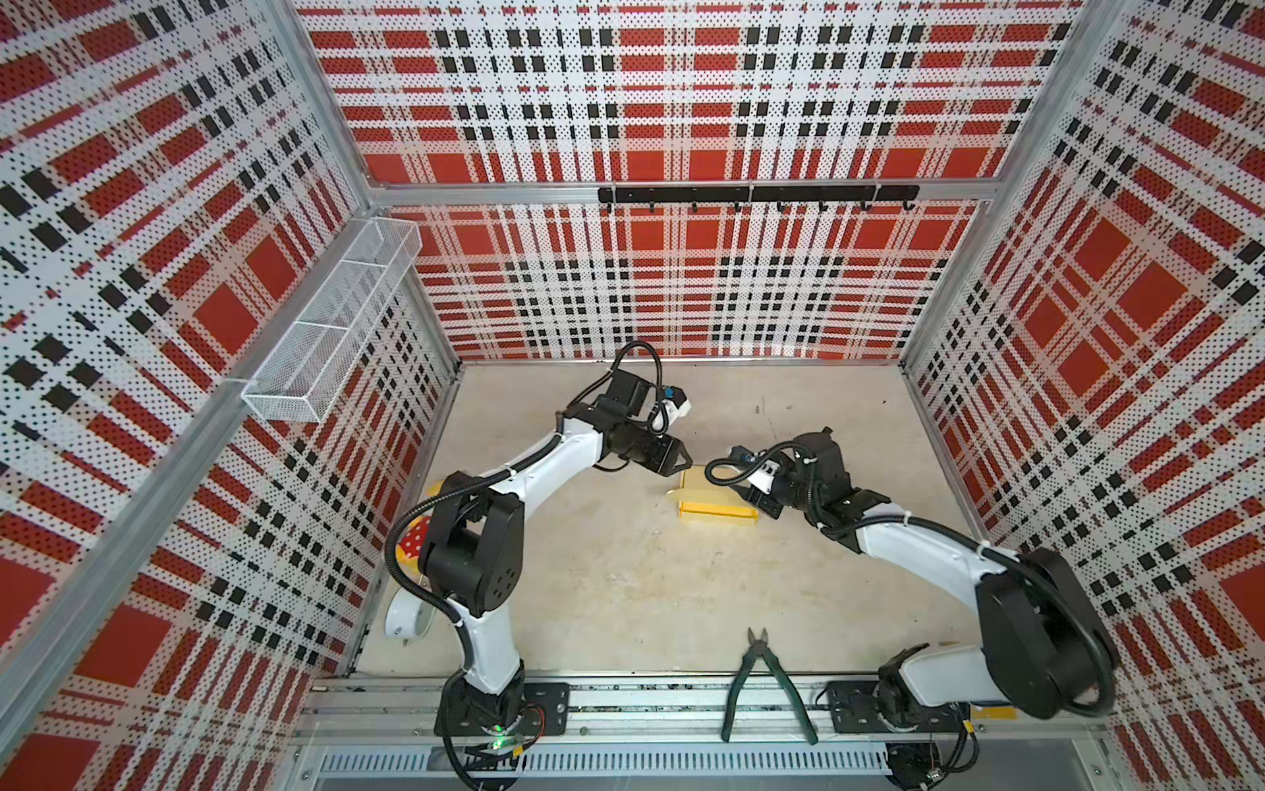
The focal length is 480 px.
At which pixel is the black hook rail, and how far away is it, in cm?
(609, 198), 90.1 cm
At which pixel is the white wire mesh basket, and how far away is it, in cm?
(338, 318), 78.1 cm
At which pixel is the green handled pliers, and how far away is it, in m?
(758, 647), 0.803 m
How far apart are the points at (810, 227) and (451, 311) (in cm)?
83.6
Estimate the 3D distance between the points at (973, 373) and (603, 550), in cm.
85.6
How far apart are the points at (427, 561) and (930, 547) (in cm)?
54.3
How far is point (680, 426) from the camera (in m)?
0.83
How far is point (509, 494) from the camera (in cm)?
51.0
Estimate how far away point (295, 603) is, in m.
0.74
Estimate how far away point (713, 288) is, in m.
1.13
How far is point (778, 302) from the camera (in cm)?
116.2
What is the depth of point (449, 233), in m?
0.99
